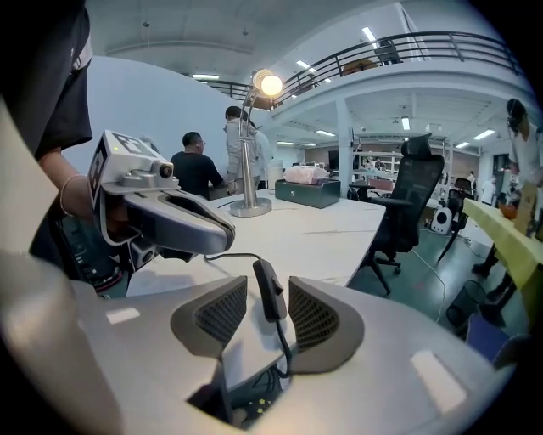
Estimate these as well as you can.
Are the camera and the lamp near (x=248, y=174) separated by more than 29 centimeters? yes
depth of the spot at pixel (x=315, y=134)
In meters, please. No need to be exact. 4.49 meters
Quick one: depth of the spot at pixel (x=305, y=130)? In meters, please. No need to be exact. 4.21 meters
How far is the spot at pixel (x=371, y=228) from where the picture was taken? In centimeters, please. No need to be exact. 26 centimeters
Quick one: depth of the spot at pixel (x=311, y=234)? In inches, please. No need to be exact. 10 inches
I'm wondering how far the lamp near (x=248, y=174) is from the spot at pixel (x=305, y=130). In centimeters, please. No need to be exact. 504 centimeters
